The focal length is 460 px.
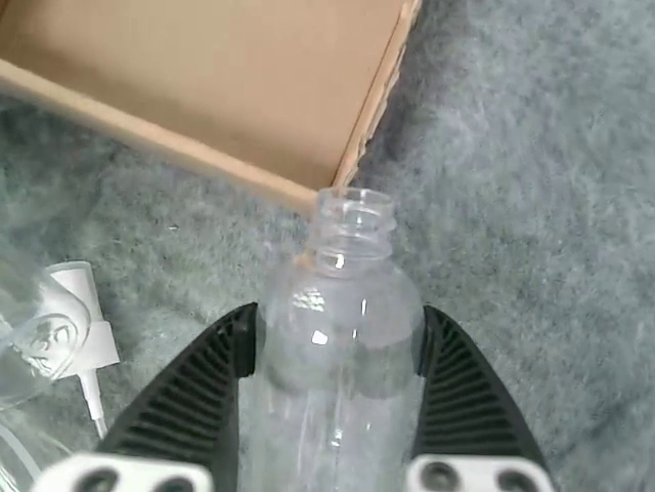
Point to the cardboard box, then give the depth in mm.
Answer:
(206, 62), 190 mm

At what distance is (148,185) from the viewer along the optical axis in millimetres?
186

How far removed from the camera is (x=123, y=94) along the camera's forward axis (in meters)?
0.187

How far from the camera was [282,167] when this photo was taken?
18.8cm

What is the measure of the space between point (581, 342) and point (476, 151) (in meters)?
0.091

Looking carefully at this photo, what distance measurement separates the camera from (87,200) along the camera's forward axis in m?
0.184

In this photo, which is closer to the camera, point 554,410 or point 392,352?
point 392,352

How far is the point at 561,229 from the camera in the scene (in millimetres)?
194

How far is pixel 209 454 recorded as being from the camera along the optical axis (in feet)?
0.269

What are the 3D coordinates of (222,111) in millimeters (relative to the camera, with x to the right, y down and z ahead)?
(-47, -55, 189)

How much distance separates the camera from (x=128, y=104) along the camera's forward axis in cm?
18.7

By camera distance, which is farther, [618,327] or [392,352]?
[618,327]

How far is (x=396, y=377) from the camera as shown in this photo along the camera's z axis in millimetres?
122

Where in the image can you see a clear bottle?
[338,401]

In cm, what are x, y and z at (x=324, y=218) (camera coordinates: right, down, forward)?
(-0.3, -0.7, 11.7)

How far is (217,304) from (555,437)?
147mm

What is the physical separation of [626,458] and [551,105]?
15.0 cm

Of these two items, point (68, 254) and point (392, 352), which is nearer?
point (392, 352)
